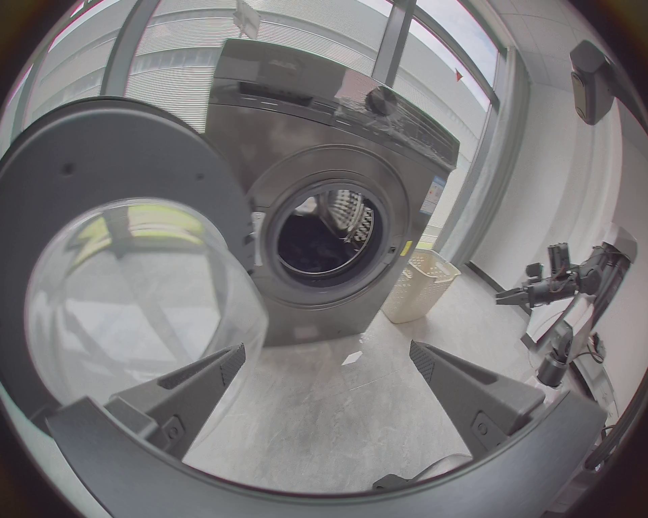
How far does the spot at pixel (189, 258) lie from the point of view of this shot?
18.4 cm.

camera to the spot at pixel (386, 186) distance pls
37.6 cm.

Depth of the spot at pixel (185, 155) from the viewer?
12.3 cm.

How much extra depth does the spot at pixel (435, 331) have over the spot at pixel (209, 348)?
63.4 cm.

